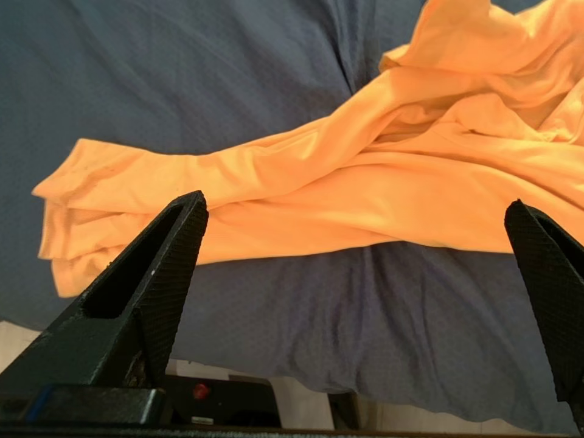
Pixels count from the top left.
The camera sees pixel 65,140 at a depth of 41.2 centimetres.
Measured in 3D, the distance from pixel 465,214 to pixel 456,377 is 12.4 centimetres.
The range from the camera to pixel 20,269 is 40.8 centimetres.
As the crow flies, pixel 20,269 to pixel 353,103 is 36.5 centimetres.
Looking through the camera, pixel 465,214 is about 27.8 centimetres away.
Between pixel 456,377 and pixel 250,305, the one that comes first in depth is pixel 456,377.
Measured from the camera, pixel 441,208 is 28.1 centimetres away.
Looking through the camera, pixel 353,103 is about 28.1 centimetres away.
